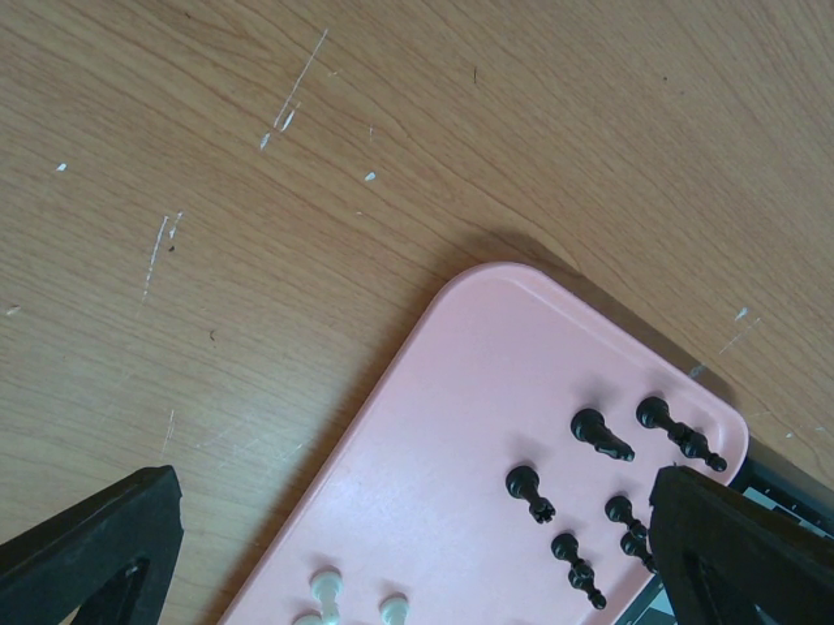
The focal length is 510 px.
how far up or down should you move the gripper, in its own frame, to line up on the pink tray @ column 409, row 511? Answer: down: 12.3 centimeters
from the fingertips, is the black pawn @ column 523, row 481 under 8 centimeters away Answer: no
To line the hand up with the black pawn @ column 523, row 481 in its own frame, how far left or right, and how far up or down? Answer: right: 5.5 centimeters / down: 11.3 centimeters
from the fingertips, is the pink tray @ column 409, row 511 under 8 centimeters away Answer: no
